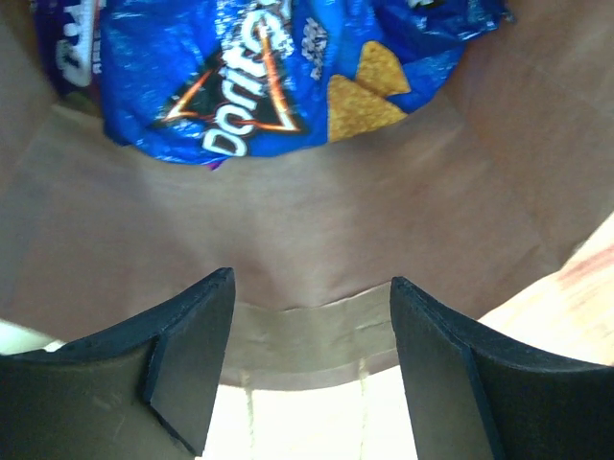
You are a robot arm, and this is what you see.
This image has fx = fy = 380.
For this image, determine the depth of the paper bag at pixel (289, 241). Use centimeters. 27.1
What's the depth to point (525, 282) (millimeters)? 164
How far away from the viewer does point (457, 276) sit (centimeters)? 20.0
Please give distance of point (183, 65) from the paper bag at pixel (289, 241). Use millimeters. 135
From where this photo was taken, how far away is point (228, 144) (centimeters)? 27.8
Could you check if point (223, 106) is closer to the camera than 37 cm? yes
